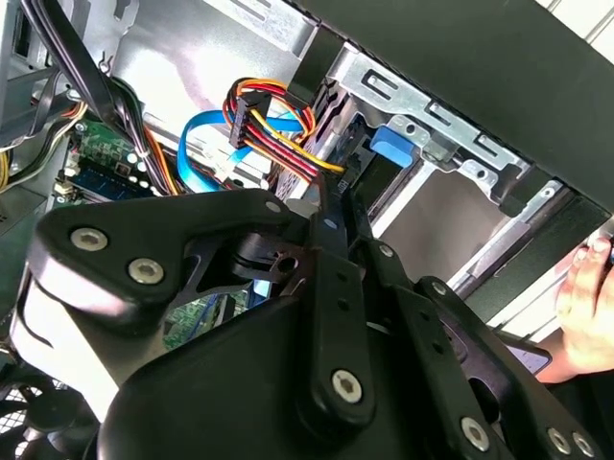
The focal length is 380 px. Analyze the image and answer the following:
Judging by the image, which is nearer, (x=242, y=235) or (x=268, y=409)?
(x=268, y=409)

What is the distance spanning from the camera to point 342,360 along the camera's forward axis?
7.2 centimetres

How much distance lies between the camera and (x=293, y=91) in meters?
0.123

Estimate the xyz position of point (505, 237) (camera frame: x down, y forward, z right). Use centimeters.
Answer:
(0.4, 15.7, 8.3)

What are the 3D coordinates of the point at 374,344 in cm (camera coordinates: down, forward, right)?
(2.8, 9.1, 1.7)

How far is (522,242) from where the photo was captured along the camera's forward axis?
0.153m

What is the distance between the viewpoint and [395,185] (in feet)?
0.531

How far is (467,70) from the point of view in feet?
0.382

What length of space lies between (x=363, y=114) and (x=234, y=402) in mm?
119

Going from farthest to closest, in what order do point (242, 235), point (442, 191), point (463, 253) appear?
point (442, 191) → point (463, 253) → point (242, 235)

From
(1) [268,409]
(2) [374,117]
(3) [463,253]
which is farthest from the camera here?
(3) [463,253]

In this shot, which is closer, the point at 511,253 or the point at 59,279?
the point at 59,279

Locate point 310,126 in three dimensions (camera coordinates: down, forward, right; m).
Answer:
(-0.055, 0.210, 0.002)

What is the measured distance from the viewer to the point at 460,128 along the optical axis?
13.1cm

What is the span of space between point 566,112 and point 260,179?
21.4cm

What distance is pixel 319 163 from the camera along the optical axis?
0.157m

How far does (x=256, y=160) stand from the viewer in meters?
0.295

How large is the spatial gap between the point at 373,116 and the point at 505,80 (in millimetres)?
46

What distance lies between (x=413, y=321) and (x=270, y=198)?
5.6 centimetres

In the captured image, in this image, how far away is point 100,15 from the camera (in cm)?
20.9

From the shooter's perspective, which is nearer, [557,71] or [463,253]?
[557,71]

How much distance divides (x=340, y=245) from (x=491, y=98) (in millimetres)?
68

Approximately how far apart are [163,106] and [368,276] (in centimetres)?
24.4
